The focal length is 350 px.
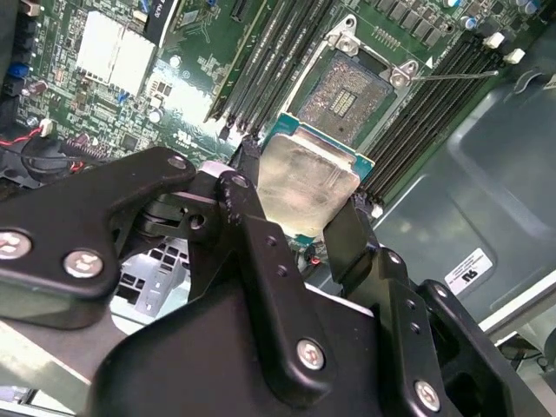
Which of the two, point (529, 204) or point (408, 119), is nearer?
point (529, 204)

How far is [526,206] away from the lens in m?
0.19

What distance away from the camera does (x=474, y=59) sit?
0.24 meters

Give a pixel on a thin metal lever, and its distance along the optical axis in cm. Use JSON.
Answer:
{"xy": [453, 76], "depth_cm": 24.6}

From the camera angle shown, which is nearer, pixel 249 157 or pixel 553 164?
pixel 249 157

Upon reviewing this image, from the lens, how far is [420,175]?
0.950 feet

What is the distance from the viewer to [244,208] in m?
0.10

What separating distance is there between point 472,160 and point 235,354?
247 mm

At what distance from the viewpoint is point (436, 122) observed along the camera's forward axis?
0.27 m

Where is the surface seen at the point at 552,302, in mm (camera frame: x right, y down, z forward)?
(135, 47, 166)

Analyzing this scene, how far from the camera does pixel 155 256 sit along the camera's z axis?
327 mm

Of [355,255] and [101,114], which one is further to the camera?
[101,114]

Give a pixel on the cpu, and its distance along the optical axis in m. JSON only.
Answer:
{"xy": [306, 178], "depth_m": 0.142}

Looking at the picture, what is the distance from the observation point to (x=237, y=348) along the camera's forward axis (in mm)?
64

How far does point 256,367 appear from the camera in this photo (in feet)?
0.20

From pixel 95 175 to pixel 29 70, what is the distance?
0.24m

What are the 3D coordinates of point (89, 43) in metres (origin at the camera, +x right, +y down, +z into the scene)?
(-0.127, -0.111, 0.232)

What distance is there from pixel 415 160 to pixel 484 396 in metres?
0.23

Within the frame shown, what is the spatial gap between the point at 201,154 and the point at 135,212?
0.21 metres
